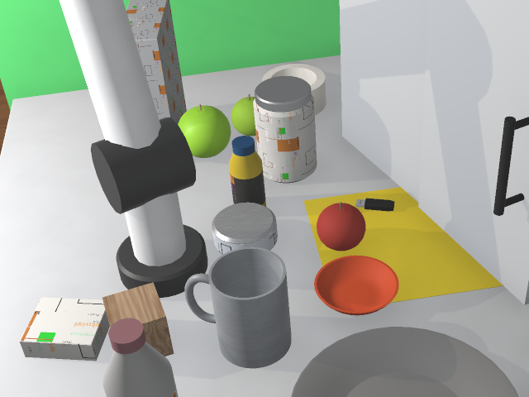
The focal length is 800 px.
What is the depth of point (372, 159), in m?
1.190
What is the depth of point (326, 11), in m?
1.421
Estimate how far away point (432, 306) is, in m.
0.949
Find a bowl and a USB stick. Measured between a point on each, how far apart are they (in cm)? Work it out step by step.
Bowl: at (356, 284), depth ≈ 98.2 cm
USB stick: at (376, 204), depth ≈ 109.6 cm
Gap across the image ≈ 10.5 cm
Depth gap = 109.6 - 98.2 = 11.4 cm
Straight-line distance = sqrt(gap across the image^2 + depth gap^2) = sqrt(10.5^2 + 11.4^2) = 15.5 cm
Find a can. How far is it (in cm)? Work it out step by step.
Location: (245, 227)
Edge pixels: (213, 230), (276, 224)
Size in the image = sqrt((276 - 213)^2 + (230 - 224)^2) = 63 px
True size ≈ 8.3 cm
Distance = focal length * true size / size in the image = 800 * 8.3 / 63 = 105.4 cm
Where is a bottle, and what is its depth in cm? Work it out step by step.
Location: (246, 172)
Edge pixels: (242, 135), (249, 202)
Size in the image = sqrt((249 - 242)^2 + (202 - 135)^2) = 67 px
True size ≈ 9.2 cm
Distance = focal length * true size / size in the image = 800 * 9.2 / 67 = 109.9 cm
